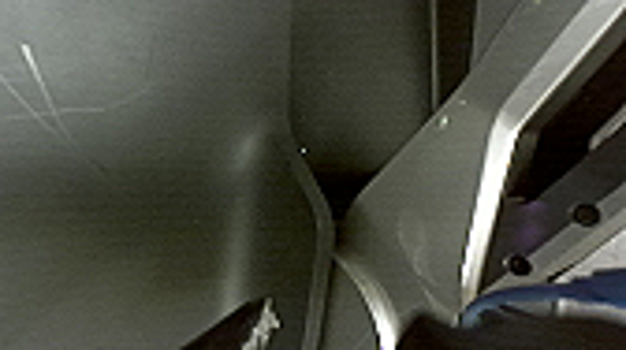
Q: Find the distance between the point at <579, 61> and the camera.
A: 12.1 cm.
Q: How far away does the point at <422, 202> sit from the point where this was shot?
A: It's about 15.5 cm away.
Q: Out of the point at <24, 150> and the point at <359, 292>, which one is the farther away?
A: The point at <359, 292>, I'd say.
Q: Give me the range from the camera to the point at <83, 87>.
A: 13.9 cm.
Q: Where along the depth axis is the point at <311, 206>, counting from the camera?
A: Close to 16.9 cm.
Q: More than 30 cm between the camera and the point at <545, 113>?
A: no
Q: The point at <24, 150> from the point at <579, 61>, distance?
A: 21.3 cm or so.
